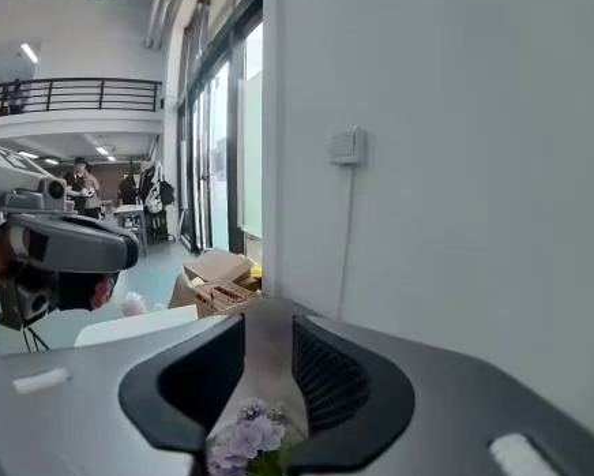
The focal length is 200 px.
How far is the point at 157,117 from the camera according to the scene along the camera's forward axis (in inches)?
146.78

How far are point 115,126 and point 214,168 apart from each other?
12.703ft

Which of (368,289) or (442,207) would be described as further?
(368,289)

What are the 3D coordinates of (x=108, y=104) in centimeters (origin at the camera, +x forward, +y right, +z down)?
(294.1, -426.2, -298.5)

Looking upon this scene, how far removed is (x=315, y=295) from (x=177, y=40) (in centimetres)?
537.7

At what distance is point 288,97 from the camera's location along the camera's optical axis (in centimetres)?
58.5

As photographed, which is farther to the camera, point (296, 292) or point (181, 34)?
point (181, 34)

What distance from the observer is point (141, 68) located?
306.2 cm

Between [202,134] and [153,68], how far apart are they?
3.726 m

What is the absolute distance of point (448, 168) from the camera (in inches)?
12.84

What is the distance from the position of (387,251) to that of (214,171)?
2056 mm

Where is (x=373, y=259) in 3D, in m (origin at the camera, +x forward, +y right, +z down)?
(0.483, 0.182, 0.053)

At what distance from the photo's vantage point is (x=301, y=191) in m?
0.624

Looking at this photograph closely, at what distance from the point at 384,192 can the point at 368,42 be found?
36.7 cm

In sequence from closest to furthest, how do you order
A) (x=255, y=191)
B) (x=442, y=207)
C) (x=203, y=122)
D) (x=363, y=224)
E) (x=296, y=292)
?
1. (x=442, y=207)
2. (x=363, y=224)
3. (x=296, y=292)
4. (x=255, y=191)
5. (x=203, y=122)

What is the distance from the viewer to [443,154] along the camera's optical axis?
327mm

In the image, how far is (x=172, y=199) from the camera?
129.44 inches

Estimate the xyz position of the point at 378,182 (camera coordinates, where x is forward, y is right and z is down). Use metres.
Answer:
(0.441, 0.184, -0.122)

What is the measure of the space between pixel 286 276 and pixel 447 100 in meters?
0.678

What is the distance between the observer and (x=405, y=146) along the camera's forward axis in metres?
0.378

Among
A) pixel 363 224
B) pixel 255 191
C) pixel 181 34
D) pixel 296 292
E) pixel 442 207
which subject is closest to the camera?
pixel 442 207

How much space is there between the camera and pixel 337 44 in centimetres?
41.5

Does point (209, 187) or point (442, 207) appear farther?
point (209, 187)
